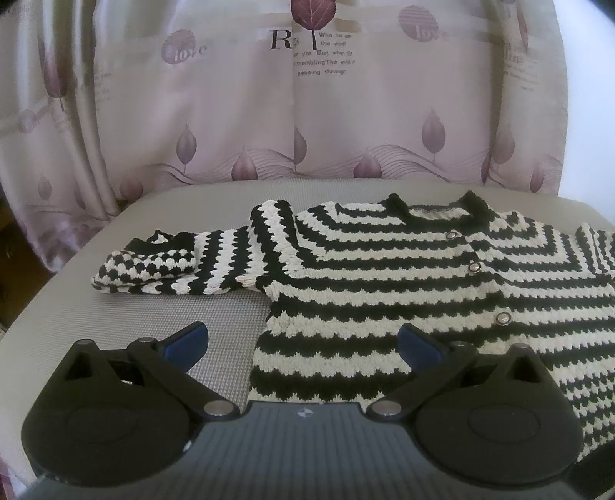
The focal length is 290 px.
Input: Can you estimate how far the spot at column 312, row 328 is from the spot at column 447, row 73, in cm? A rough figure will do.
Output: The actual distance between the spot at column 447, row 73 and the spot at column 312, row 328 is close to 52 centimeters.
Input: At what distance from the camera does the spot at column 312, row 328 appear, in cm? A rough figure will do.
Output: Looking through the camera, the spot at column 312, row 328 is about 23 centimeters away.
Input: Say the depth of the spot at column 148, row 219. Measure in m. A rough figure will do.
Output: The camera sees the spot at column 148, row 219 at a depth of 0.46 meters.
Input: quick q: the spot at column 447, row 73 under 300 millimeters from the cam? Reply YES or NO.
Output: NO
